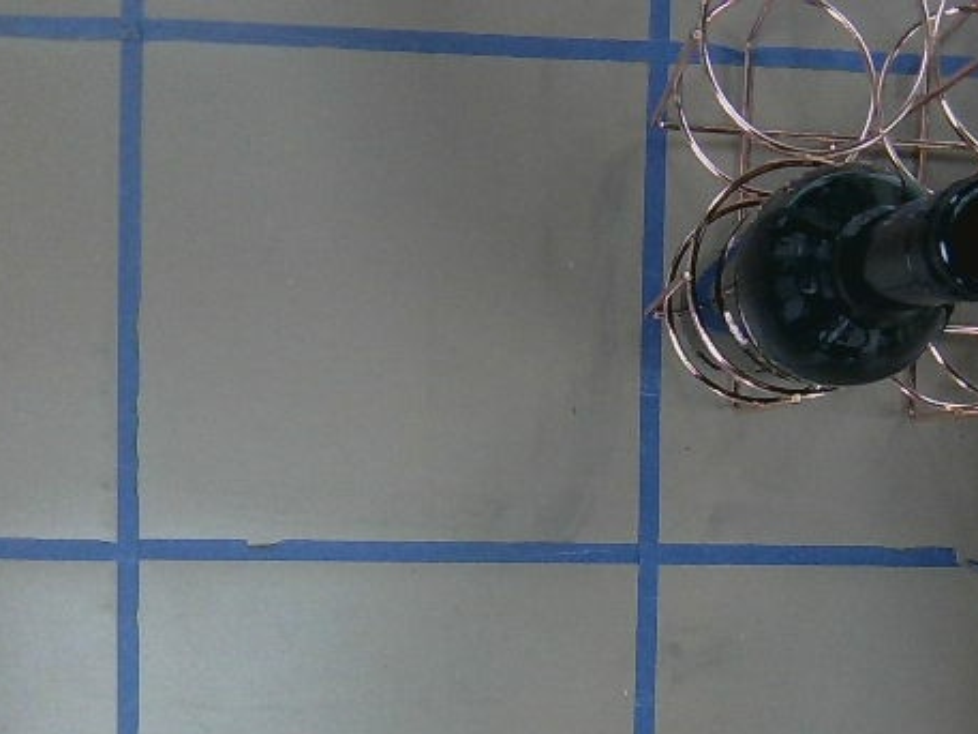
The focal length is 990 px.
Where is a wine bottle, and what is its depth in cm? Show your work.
Location: (846, 272)
Endpoints: (806, 177), (929, 339)
Size in the image = √((929 - 806)² + (339 - 177)²) = 203 px
Actual size ≈ 6.4 cm
Distance from the camera = focal length × actual size / size in the image = 990 × 6.4 / 203 = 31.2 cm
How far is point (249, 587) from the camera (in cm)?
46.6
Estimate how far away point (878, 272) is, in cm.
26.5
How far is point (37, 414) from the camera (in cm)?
45.5
